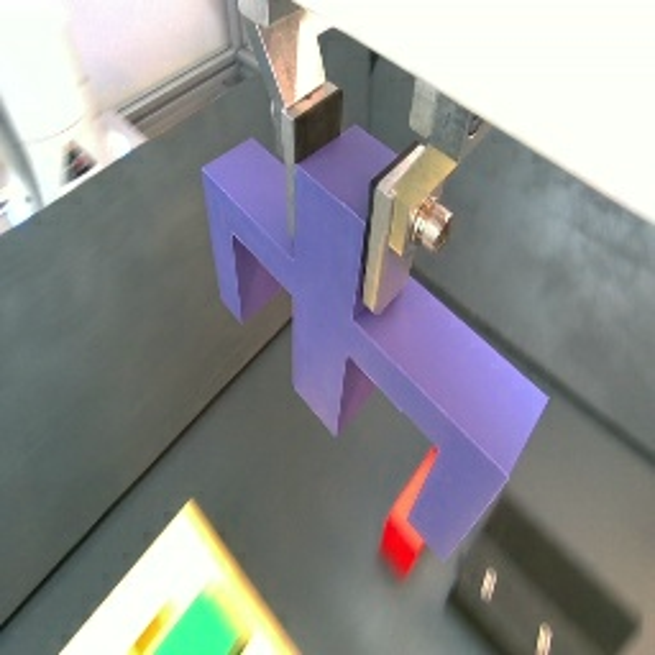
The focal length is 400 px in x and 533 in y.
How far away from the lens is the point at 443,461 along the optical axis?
14.7cm

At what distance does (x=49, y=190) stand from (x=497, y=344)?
542 millimetres

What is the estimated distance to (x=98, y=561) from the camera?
0.37 m

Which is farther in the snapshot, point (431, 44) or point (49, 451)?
point (49, 451)

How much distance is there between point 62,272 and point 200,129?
0.18 meters

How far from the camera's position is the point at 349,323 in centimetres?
15.4

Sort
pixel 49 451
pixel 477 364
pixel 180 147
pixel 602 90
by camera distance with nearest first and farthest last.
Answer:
pixel 602 90, pixel 477 364, pixel 49 451, pixel 180 147

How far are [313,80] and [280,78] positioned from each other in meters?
0.01

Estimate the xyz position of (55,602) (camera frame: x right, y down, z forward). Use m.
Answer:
(-0.236, 0.182, 0.354)

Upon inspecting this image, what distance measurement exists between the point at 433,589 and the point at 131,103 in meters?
0.82

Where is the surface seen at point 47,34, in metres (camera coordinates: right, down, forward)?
(-0.272, -0.222, 0.396)

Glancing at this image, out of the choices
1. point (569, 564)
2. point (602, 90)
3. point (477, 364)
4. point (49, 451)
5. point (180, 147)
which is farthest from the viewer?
point (180, 147)

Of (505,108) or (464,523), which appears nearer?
(505,108)

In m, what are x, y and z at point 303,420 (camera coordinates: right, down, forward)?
(-0.018, 0.074, 0.439)

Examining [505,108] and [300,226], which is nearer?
[505,108]

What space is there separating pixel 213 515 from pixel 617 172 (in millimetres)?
393

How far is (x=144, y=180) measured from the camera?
40.1cm

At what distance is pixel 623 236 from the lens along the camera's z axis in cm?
42.5

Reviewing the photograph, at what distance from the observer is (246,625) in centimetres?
29.6

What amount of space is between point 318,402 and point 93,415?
0.28 metres

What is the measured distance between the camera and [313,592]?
0.36 meters

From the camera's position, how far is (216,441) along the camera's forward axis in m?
0.43

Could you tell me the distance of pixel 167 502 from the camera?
39.7 cm
